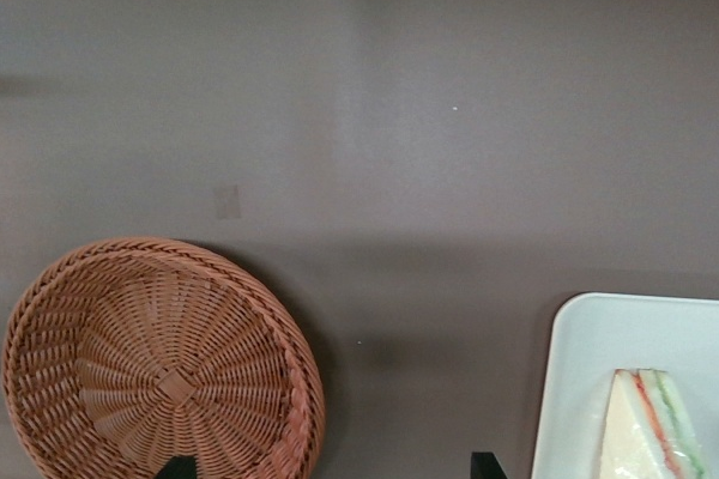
<question>Distance from the jaw tips to the tray near (x=576, y=392) along the approach axis? Give it in cm. Just the number.</question>
<answer>25.2</answer>
<question>How far left or right of the fingertips is the tray near (x=576, y=392)? Give it in cm. Just the number. Use signs: + is right.</question>
<answer>20.9</answer>
